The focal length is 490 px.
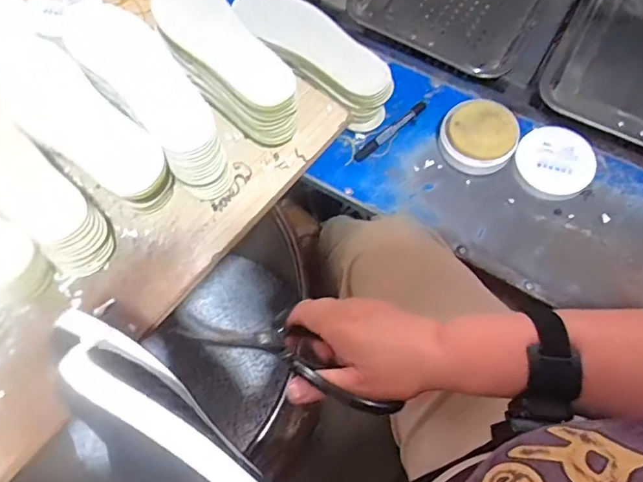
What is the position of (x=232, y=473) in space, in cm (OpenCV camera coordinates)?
(-5.9, 15.4, 33.3)

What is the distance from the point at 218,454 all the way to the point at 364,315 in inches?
5.57

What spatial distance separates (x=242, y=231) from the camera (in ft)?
2.04

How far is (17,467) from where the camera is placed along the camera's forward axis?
51.6 centimetres

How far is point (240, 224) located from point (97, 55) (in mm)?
253

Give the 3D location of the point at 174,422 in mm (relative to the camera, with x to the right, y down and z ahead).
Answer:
(-91, 113, 311)

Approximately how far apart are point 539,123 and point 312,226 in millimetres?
514

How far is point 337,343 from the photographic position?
0.38 m

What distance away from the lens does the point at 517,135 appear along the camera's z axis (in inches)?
26.82

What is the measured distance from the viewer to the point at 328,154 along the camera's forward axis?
27.86 inches

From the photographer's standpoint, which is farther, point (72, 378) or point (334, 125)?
point (334, 125)

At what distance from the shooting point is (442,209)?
0.67 meters

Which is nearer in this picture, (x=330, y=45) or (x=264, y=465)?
(x=330, y=45)

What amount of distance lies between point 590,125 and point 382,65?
29.6 centimetres

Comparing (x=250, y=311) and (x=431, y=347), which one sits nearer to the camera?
(x=431, y=347)

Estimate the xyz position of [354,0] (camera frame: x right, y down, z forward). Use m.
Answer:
(0.050, -0.368, 0.746)

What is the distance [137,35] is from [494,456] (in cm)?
56.5

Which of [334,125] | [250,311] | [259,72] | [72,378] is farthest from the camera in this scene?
[250,311]

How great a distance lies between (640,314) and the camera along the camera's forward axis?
37.7cm

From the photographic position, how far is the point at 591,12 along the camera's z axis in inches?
31.08

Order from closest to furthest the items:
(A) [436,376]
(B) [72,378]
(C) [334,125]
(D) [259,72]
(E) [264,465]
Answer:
(B) [72,378] → (A) [436,376] → (D) [259,72] → (C) [334,125] → (E) [264,465]

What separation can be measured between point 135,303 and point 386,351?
33.0 centimetres

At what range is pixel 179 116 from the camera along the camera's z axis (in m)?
0.53
